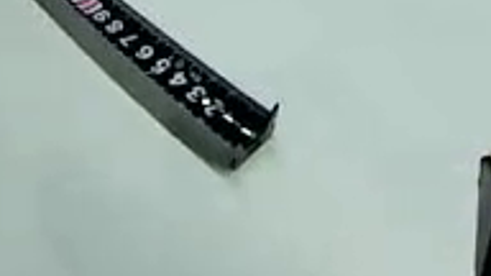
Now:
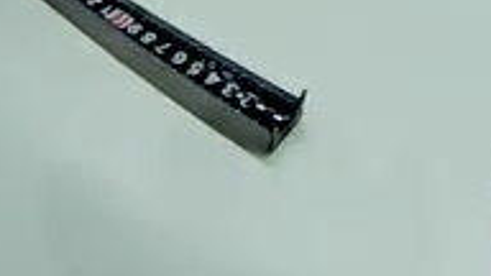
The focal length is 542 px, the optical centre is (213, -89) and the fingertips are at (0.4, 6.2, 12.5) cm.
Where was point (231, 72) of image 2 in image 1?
[199, 74]
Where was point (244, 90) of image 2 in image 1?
[211, 96]
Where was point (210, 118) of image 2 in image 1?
[172, 125]
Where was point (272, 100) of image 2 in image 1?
[241, 111]
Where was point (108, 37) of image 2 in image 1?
[73, 22]
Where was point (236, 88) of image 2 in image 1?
[203, 92]
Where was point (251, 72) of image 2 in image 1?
[221, 77]
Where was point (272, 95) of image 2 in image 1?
[241, 106]
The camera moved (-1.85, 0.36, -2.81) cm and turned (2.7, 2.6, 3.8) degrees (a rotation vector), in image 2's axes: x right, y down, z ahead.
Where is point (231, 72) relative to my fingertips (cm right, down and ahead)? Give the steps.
In image 1: (199, 74)
Lens distortion: small
With the camera's turn undone = (199, 74) rotated by (-2.7, -2.6, -3.8) degrees = (186, 104)
Parallax in x = 186 − 231 = -45 px
Pixels from centre = 186 − 213 = -27 px
Depth = (focal length × move right − pixels from centre × move ahead) / parallax = (542 × (-1.85) − (-27) × (-2.81)) / (-45) = (-1002.7 − 75.87) / (-45) = -1078.57 / (-45) = 24.0 cm
Right of the camera ≈ 0.8 cm
Down from the camera ≈ 7.4 cm
From the fingertips = (right, down, depth) − fingertips = (0.8, 7.4, 24.0) − (0.4, 6.2, 12.5) = (0.4, 1.2, 11.5) cm
Between the fingers? no
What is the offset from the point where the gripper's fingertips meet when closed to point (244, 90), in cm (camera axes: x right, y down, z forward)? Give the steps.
In image 1: (211, 96)
Lens distortion: small
With the camera's turn undone = (211, 96) rotated by (-2.7, -2.6, -3.8) degrees = (200, 126)
Parallax in x = 200 − 244 = -44 px
Pixels from centre = 200 − 213 = -13 px
Depth = (focal length × move right − pixels from centre × move ahead) / parallax = (542 × (-1.85) − (-13) × (-2.81)) / (-44) = (-1002.7 − 36.53) / (-44) = -1039.23 / (-44) = 23.6 cm
Right of the camera ≈ 1.4 cm
Down from the camera ≈ 8.1 cm
From the fingertips = (right, down, depth) − fingertips = (1.4, 8.1, 23.6) − (0.4, 6.2, 12.5) = (1.0, 1.9, 11.1) cm
Between the fingers? no
